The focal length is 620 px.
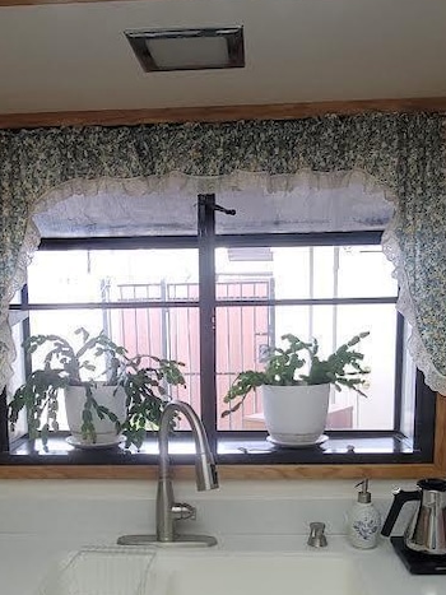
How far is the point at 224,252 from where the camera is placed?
1878 millimetres

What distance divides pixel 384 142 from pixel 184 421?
3.22ft

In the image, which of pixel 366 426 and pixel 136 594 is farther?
pixel 366 426

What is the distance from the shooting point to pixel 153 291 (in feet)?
6.26

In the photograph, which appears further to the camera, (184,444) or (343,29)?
(184,444)

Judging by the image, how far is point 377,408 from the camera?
1.96 metres

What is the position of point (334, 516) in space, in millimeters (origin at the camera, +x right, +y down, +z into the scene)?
(317, 623, 1710)

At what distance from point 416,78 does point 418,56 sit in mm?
137

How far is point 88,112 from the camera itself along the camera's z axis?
1746 mm

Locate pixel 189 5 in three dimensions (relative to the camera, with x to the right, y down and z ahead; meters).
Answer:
(-0.06, -0.51, 1.19)

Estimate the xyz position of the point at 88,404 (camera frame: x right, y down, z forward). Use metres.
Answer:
(-0.38, 0.31, 1.73)

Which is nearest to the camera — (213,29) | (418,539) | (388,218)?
(213,29)

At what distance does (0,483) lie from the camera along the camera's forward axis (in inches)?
69.1

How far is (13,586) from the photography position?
54.4 inches

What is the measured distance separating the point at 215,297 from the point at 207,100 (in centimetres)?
53

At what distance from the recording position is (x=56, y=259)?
1923mm

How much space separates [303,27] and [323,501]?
117 cm

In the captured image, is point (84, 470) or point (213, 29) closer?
point (213, 29)

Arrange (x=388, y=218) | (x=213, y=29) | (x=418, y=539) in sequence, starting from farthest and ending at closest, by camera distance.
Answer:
(x=388, y=218), (x=418, y=539), (x=213, y=29)

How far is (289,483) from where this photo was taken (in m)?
1.74

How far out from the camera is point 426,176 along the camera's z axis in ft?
5.63

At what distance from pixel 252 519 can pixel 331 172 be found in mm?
981

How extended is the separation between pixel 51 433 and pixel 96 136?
2.95 feet
